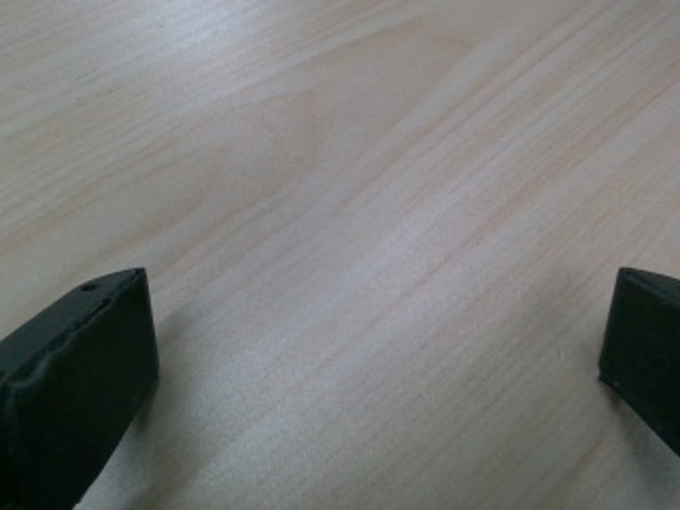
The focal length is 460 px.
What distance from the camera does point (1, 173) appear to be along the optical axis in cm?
12.1

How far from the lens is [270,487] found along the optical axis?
90mm

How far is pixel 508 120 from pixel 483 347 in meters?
0.07

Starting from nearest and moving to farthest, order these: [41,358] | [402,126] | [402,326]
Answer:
[41,358], [402,326], [402,126]

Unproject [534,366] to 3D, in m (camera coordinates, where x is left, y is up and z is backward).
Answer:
(-0.043, -0.024, -0.101)

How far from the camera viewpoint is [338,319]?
105 mm

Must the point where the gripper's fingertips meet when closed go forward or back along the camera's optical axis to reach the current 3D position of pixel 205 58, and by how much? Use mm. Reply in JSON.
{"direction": "forward", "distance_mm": 28}

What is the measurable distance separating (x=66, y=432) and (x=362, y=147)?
3.76 inches

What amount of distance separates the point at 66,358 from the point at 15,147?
3.73 inches

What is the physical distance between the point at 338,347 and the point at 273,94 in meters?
0.08

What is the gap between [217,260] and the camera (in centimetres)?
11.1

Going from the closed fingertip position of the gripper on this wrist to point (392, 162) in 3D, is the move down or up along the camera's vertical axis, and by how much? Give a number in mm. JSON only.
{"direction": "up", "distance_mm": 33}

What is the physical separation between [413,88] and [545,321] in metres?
0.08

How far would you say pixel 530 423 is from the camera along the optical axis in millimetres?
96

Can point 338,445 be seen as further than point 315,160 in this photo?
No

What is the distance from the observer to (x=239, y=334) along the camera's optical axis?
0.10 metres

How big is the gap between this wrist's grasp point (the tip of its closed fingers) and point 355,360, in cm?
2.0

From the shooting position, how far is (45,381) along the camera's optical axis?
0.06m

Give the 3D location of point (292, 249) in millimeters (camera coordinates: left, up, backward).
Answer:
(12, 1, -113)

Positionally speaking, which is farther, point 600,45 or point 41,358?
point 600,45

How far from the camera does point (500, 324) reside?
106mm

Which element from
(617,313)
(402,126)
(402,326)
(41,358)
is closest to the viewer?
(41,358)

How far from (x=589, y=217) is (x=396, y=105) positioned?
6.1cm

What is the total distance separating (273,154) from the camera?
0.412 ft

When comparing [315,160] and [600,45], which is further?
[600,45]

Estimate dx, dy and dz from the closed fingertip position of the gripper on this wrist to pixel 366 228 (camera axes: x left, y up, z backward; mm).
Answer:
(1, 14, -2)

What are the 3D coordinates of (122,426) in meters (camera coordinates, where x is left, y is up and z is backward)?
(0.035, -0.027, -0.073)
